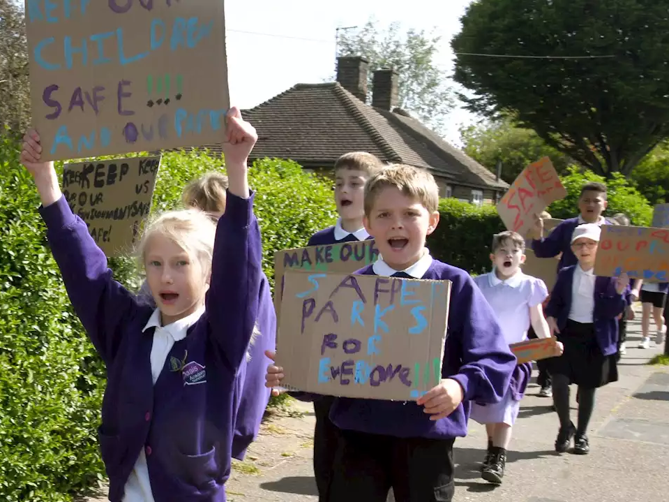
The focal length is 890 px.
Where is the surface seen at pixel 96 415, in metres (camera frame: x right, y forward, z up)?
(-1.28, 4.80, -0.88)

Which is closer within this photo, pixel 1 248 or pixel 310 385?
pixel 310 385

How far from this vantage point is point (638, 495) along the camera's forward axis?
574 cm

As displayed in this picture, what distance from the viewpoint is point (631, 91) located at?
33341mm

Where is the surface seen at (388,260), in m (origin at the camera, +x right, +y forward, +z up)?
(0.19, 3.16, -0.03)

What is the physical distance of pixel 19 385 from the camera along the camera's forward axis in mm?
4100

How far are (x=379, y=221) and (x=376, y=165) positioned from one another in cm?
174

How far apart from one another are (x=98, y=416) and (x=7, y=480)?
0.76 metres

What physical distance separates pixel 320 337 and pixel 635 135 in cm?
3571

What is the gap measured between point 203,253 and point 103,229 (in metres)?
2.09

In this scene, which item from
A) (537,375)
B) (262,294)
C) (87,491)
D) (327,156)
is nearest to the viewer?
(262,294)

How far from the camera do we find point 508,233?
640cm

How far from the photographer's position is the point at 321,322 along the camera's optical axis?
114 inches

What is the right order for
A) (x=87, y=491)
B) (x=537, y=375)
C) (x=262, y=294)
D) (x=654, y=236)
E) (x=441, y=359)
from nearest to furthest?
(x=441, y=359), (x=262, y=294), (x=87, y=491), (x=654, y=236), (x=537, y=375)

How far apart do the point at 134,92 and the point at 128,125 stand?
105 millimetres

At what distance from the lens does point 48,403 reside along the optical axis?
4337 mm

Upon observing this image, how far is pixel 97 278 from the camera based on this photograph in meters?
2.76

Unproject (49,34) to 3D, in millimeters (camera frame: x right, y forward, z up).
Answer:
(-899, 2828, 684)

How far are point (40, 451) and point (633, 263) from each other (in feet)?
17.2

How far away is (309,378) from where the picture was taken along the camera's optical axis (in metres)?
2.88

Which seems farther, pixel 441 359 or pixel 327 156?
pixel 327 156

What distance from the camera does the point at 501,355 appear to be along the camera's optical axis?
122 inches

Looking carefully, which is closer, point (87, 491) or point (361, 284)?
point (361, 284)
